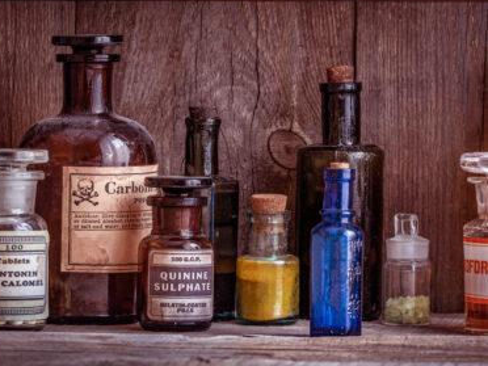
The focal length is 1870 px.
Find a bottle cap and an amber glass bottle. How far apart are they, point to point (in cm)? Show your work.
Bottle cap: at (407, 240), depth ≈ 128.7 cm
Amber glass bottle: at (93, 190), depth ≈ 126.2 cm
Offset across the image ≈ 21.9 cm
Depth offset = 128.7 - 126.2 = 2.5 cm
Total distance = sqrt(offset across the image^2 + depth offset^2) = sqrt(21.9^2 + 2.5^2) = 22.0 cm
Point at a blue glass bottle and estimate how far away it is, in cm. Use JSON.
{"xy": [336, 260], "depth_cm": 122.2}
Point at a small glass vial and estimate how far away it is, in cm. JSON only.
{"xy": [4, 244], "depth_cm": 121.0}
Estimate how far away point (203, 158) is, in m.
1.298
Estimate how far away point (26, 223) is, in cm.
122.2
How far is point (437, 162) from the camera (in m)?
1.368
